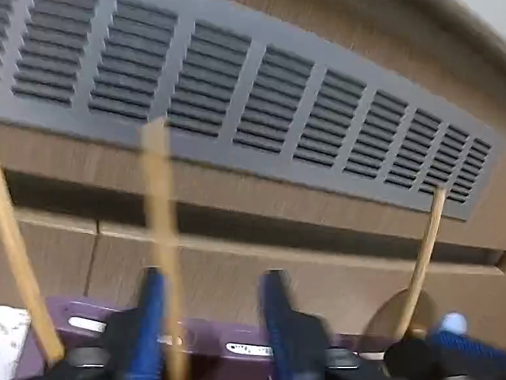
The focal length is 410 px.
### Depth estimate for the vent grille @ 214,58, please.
18.8 cm.

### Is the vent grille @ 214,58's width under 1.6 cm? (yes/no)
No.

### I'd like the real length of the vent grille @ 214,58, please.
5.3 cm.

